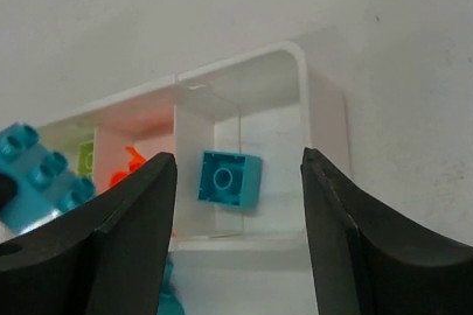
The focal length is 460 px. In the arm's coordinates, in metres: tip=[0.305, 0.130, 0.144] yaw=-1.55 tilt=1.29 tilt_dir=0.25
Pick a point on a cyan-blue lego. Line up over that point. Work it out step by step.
Cyan-blue lego: pixel (230, 174)
Going straight down, the gripper lands at: (392, 196)
Offset right in the picture ≈ -0.089 m
Offset up in the picture ≈ 0.019 m
Picture right, in the arm's axes = (cos(yaw), sin(yaw)) = (cos(-1.55), sin(-1.55)) = (0.021, -1.000)
Picture up, in the arm's axes = (-sin(yaw), cos(yaw)) = (1.000, 0.021)
Move = offset right × picture right + offset up × picture up = -0.089 × (0.021, -1.000) + 0.019 × (1.000, 0.021) = (0.017, 0.089) m
Goal = tip + move = (0.305, 0.130) + (0.017, 0.089) = (0.322, 0.219) m
Length of the move = √(0.017² + 0.089²) = 0.091 m
Already lined up (within 0.02 m)? 0.091 ≥ 0.02, so no
